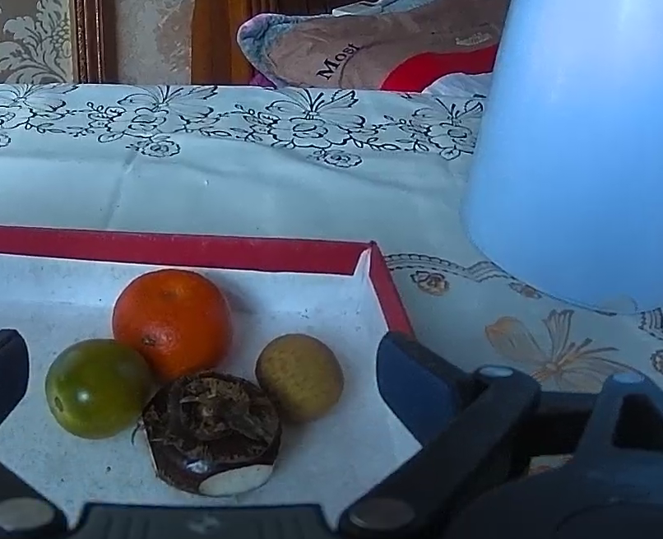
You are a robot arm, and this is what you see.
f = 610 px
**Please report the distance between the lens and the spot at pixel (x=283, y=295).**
25.5 centimeters

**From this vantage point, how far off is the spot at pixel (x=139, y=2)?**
100.0 centimeters

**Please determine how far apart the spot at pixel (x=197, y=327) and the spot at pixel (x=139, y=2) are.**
98.5 centimeters

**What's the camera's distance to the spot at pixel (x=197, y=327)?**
20.7 centimeters

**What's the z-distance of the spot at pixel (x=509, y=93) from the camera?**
30.0 centimeters

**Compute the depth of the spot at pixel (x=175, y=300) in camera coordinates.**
21.0 centimeters

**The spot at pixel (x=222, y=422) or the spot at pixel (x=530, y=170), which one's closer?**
the spot at pixel (x=222, y=422)

